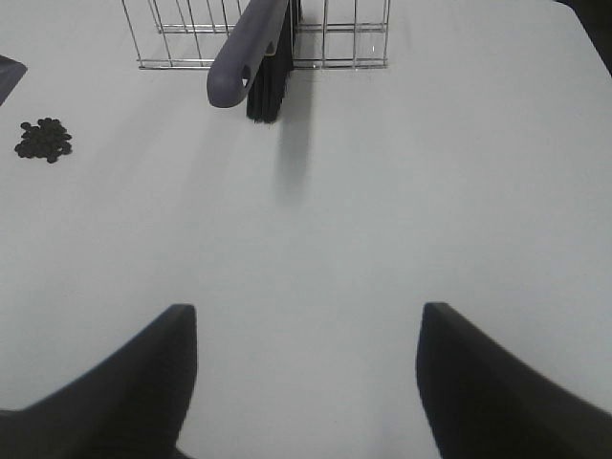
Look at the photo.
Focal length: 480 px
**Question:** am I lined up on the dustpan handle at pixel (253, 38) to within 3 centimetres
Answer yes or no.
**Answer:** no

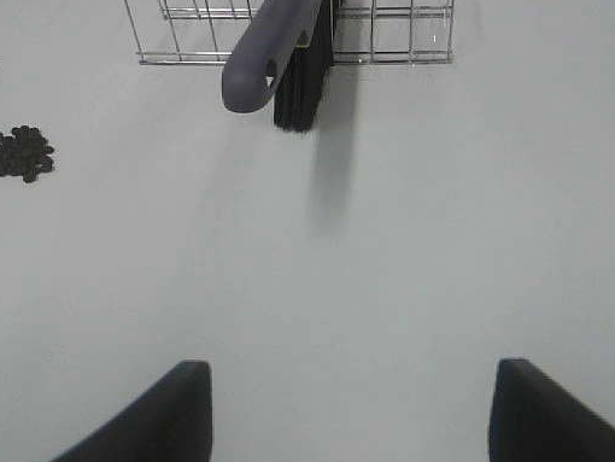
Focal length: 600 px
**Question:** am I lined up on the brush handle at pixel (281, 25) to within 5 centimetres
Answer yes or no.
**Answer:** no

